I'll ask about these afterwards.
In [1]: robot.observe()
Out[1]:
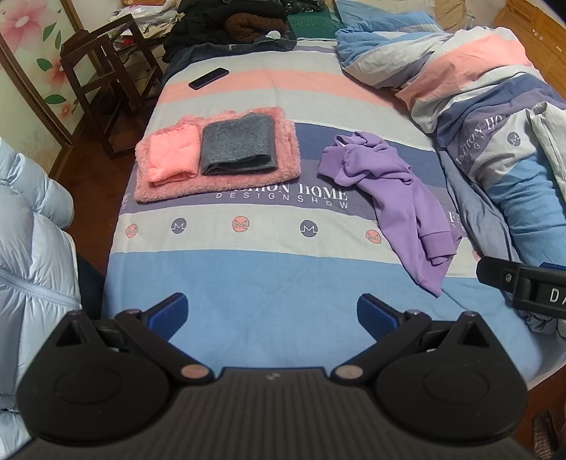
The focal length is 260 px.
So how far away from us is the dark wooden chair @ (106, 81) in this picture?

919 mm

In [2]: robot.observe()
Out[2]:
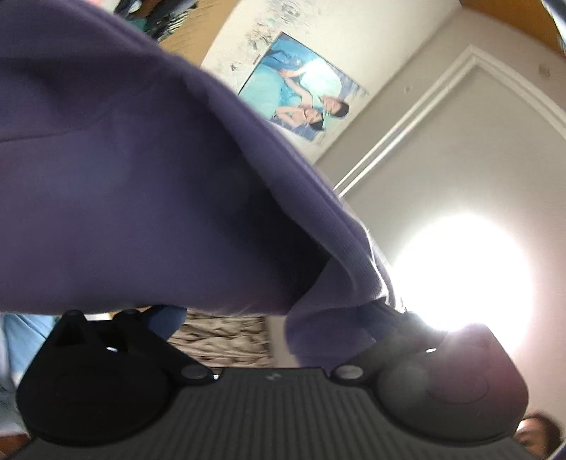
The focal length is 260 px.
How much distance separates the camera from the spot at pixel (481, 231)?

1413 mm

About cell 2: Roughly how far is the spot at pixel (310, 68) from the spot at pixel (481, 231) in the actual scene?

1791 mm

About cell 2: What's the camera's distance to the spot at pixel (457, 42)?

1385 mm

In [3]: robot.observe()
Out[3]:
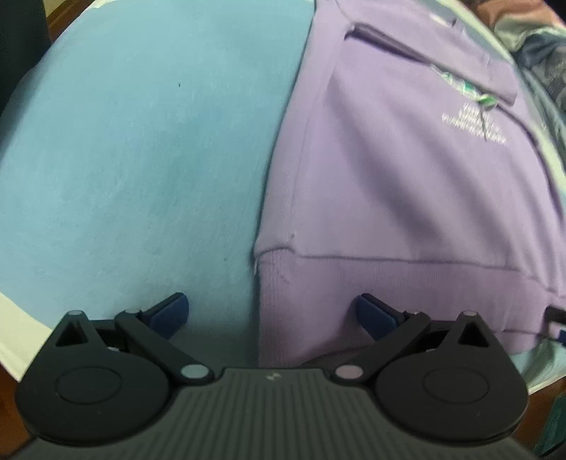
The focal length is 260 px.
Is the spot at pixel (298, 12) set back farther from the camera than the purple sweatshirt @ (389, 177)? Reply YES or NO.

YES

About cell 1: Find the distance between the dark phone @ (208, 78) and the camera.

855 mm

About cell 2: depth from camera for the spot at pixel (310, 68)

1823 mm

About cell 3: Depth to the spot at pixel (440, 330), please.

81 mm

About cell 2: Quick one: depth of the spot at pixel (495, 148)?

1320 mm

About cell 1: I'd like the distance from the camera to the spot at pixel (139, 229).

570 mm

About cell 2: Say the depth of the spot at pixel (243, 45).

1566 mm

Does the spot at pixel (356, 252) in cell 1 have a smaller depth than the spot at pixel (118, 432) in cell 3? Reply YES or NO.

NO

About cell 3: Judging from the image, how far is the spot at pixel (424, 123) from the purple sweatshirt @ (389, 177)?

77 mm

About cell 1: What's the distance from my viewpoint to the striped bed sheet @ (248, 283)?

496 mm

